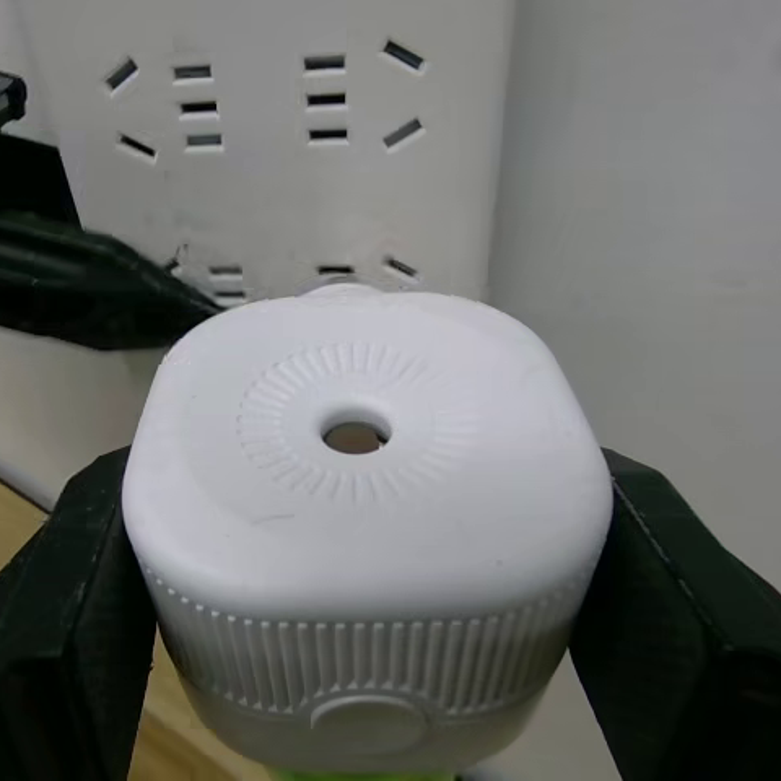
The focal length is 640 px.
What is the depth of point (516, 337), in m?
0.089
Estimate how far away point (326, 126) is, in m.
0.138
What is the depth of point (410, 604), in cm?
6.1
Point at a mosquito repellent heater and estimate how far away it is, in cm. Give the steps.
Location: (368, 497)
Opposite edges: (127, 528), (606, 528)
Size in pixels = 606 − 127 = 479 px
Physical size ≈ 5.1 cm
Distance from the camera = focal length × physical size / size in pixels = 640 × 5.1 / 479 = 6.8 cm
